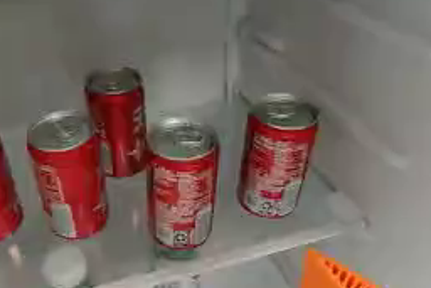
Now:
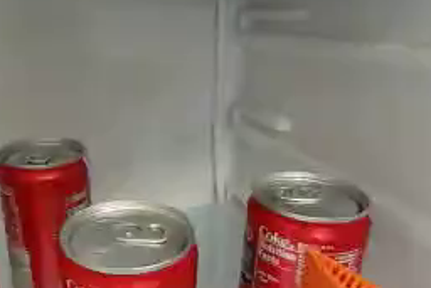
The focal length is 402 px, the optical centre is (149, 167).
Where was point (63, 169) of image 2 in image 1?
[129, 93]
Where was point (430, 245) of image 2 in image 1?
[357, 136]
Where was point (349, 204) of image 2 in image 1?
[307, 117]
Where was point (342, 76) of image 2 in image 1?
[319, 19]
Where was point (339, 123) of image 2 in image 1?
[315, 52]
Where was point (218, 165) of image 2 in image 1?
[228, 70]
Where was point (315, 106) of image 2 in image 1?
[301, 37]
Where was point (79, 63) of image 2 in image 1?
out of view
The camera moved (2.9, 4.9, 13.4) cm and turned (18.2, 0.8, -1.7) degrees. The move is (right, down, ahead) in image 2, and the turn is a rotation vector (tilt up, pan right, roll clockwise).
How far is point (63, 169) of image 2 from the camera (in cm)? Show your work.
Same point in image 1: (129, 93)
Lens distortion: small
Without the rotation = (129, 93) rotated by (-18.2, -0.8, 1.7) degrees = (124, 221)
Disparity in x = 124 − 63 = 61 px
Pixels from centre = 124 − 149 = -25 px
Depth = (focal length × move right − pixels from centre × move ahead) / disparity = (402 × 2.9 − (-25) × 13.4) / 61 = (1165.8 − (-335)) / 61 = 1500.8 / 61 = 24.6 cm
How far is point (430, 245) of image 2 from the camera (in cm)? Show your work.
Same point in image 1: (357, 136)
Lens distortion: small
Without the rotation = (357, 136) rotated by (-18.2, -0.8, 1.7) degrees = (355, 272)
Disparity in x = 355 − 430 = -75 px
Pixels from centre = 355 − 149 = 206 px
Depth = (focal length × move right − pixels from centre × move ahead) / disparity = (402 × 2.9 − 206 × 13.4) / (-75) = (1165.8 − 2760.4) / (-75) = -1594.6 / (-75) = 21.3 cm
